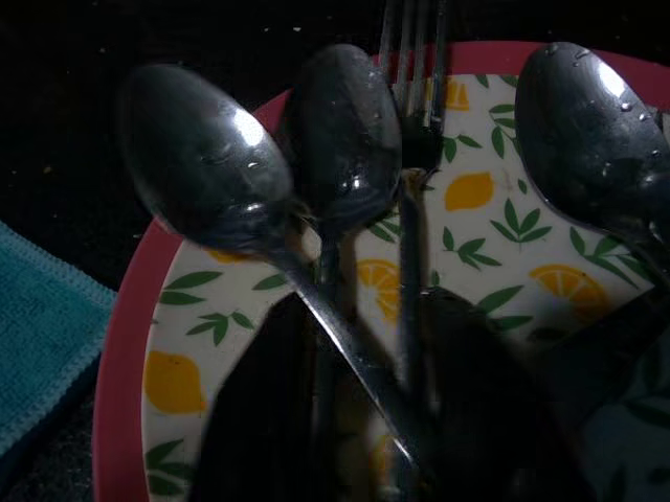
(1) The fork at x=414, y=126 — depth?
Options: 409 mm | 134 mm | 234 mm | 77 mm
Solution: 134 mm
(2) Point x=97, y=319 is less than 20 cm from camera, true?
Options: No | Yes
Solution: Yes
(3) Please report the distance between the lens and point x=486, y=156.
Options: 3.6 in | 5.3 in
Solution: 5.3 in
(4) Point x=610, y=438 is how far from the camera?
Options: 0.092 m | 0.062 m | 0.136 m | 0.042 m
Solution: 0.092 m
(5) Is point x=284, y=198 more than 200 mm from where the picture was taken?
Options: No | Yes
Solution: No
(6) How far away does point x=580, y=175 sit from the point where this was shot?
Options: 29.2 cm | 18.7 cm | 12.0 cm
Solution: 12.0 cm
